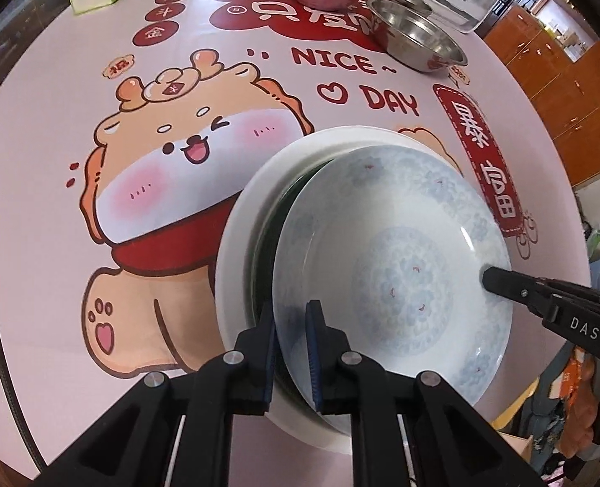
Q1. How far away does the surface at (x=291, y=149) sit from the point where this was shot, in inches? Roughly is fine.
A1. 6 inches, roughly.

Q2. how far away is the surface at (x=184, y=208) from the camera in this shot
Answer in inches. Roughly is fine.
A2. That's 6 inches.

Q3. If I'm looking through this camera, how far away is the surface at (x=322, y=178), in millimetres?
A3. Roughly 135 millimetres from the viewpoint.

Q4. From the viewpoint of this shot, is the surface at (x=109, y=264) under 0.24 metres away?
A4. Yes.

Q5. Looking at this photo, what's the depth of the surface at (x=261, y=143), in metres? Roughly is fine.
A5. Estimated at 0.17 metres.

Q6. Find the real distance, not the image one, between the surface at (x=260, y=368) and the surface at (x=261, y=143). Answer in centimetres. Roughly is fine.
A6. Around 15 centimetres, point to point.

